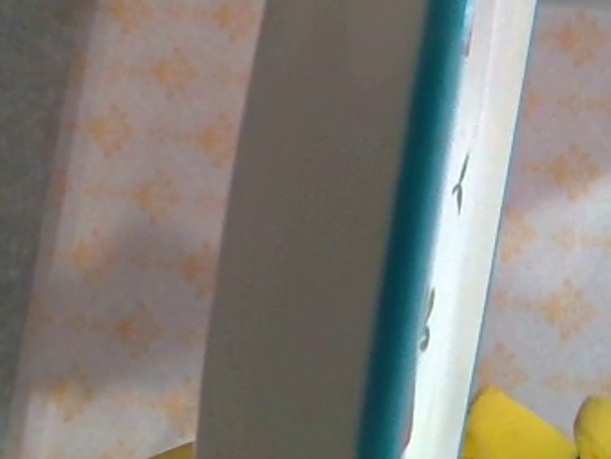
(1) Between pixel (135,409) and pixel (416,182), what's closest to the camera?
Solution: pixel (416,182)
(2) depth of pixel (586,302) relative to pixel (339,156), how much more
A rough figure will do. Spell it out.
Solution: twenty-seven inches
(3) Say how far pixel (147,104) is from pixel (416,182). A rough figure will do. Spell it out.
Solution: thirty inches
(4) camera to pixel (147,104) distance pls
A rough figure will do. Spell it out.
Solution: thirty-one inches
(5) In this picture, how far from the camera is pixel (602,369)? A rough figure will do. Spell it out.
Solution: twenty-eight inches
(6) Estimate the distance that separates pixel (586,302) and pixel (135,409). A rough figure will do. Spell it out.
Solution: eighteen inches
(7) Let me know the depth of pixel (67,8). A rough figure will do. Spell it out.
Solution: twenty-eight inches
